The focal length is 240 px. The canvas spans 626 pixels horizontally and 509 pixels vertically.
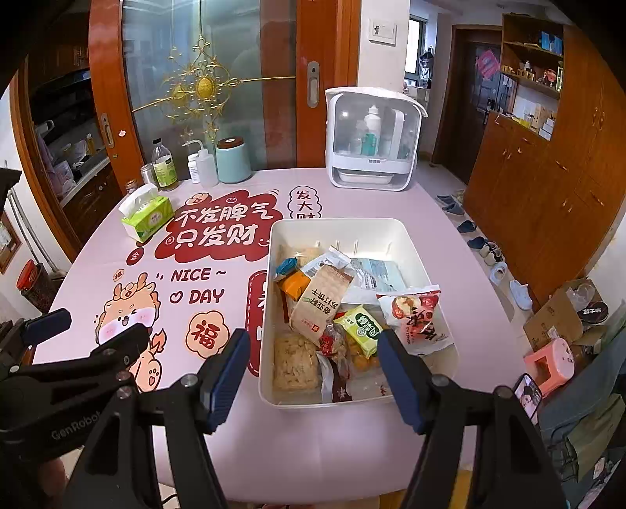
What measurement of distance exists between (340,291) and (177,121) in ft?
2.638

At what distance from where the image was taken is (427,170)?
2605mm

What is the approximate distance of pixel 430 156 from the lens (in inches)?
111.13

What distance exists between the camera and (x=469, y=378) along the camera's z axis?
30.6 centimetres

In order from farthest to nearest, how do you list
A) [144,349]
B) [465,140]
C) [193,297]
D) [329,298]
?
1. [465,140]
2. [193,297]
3. [329,298]
4. [144,349]

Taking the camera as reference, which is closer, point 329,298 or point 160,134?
point 329,298

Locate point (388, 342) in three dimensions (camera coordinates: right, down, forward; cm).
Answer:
(3.6, 3.5, 10.8)

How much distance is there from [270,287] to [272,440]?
21.8 cm

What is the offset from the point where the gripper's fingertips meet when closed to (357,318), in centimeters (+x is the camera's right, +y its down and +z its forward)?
(5.9, 3.0, 19.0)

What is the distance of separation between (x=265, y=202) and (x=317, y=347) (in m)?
0.440

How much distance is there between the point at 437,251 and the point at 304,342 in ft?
1.246

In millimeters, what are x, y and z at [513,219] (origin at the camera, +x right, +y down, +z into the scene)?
(1571, -394, 1368)

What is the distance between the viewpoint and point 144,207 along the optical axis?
50.6cm

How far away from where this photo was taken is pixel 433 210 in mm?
626

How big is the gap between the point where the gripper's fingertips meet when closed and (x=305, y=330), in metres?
0.203

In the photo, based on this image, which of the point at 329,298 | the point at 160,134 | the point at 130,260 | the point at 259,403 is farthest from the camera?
the point at 160,134

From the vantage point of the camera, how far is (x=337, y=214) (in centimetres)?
59.1

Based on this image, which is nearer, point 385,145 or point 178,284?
point 178,284

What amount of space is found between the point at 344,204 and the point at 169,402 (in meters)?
0.614

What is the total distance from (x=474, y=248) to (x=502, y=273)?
0.332m

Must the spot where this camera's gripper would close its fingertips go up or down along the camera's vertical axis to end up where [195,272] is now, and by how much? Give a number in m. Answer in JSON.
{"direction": "up", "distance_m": 0.031}

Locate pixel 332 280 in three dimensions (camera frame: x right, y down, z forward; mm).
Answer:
(30, 16, 373)

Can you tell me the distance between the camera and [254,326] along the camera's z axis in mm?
379

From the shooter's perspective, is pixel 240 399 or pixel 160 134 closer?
pixel 240 399

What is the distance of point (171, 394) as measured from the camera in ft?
0.225

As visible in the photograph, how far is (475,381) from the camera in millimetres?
301

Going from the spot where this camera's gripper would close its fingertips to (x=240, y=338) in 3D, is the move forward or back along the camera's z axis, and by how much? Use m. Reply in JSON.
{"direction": "back", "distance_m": 0.019}
